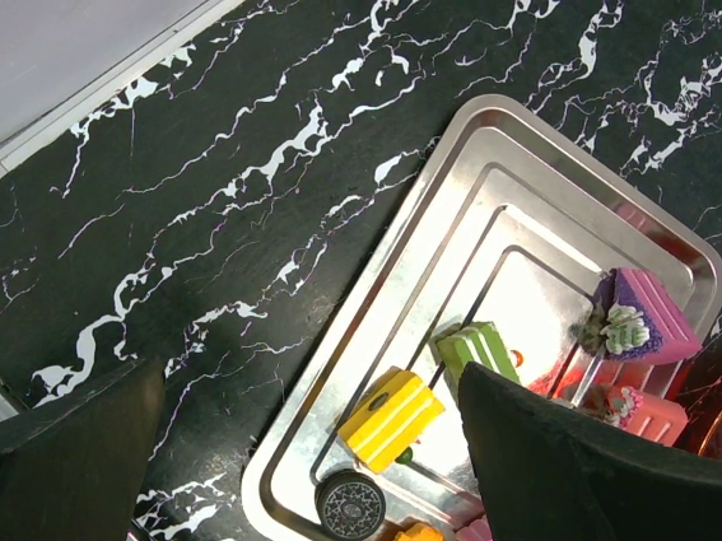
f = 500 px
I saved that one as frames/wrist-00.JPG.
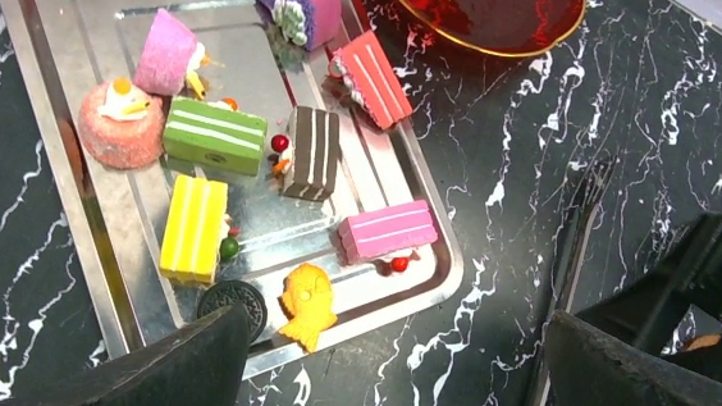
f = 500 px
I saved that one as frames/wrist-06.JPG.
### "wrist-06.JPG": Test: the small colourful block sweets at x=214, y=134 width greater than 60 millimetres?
no

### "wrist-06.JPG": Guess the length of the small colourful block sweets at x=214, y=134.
~64 millimetres

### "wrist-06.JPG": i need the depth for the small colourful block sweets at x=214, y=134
~340 millimetres

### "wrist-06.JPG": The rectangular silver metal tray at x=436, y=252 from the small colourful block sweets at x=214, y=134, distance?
~188 millimetres

